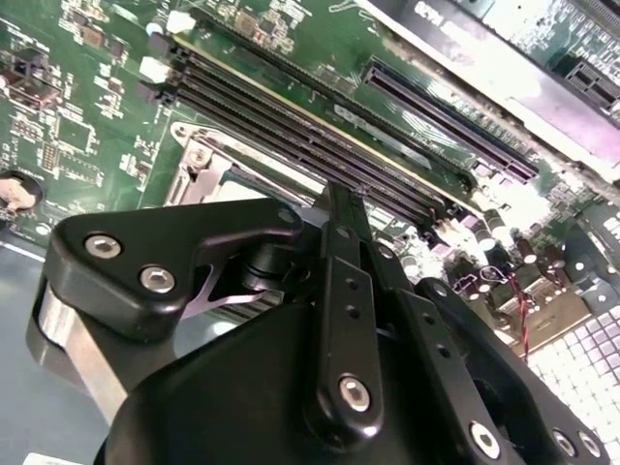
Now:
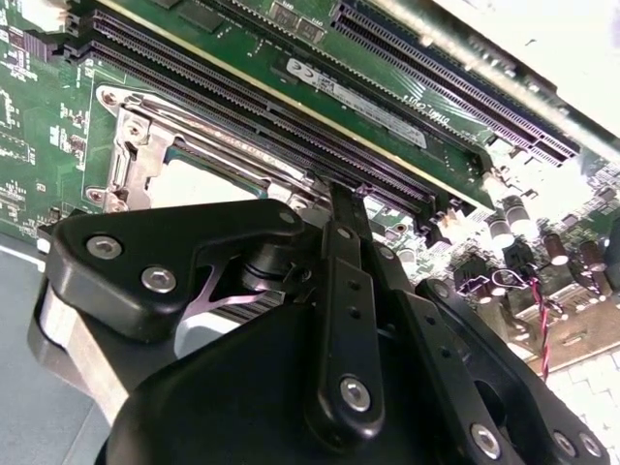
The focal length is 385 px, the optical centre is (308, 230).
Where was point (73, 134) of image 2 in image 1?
[141, 160]
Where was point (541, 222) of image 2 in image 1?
[513, 230]
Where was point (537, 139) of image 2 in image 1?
[508, 164]
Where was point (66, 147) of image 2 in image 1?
[132, 172]
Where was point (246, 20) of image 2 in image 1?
[301, 77]
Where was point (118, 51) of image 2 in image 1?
[198, 96]
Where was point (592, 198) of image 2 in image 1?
[550, 209]
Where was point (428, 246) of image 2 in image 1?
[430, 248]
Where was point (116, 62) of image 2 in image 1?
[194, 104]
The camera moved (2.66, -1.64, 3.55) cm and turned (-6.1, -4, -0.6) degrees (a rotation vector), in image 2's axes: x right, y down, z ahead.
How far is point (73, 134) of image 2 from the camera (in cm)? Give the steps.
In image 1: (141, 160)
Lens distortion: small
With the camera's turn undone = (141, 160) rotated by (6.1, 4, 0.6) degrees = (169, 118)
Disparity in x = 169 − 73 = 96 px
Pixels from centre = 169 − 308 = -139 px
Depth = (focal length × move right − pixels from centre × move ahead) / disparity = (385 × 2.66 − (-139) × 3.55) / 96 = (1024.1 − (-493.45)) / 96 = 1517.55 / 96 = 15.8 cm
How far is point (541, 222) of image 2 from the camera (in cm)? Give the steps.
In image 1: (513, 230)
Lens distortion: small
With the camera's turn undone = (513, 230) rotated by (6.1, 4, 0.6) degrees = (550, 190)
Disparity in y = 190 − 222 = -32 px
Pixels from centre = 190 − 230 = -40 px
Depth = (focal length × move down − pixels from centre × move ahead) / disparity = (385 × (-1.64) − (-40) × 3.55) / (-32) = (-631.4 − (-142)) / (-32) = -489.4 / (-32) = 15.3 cm
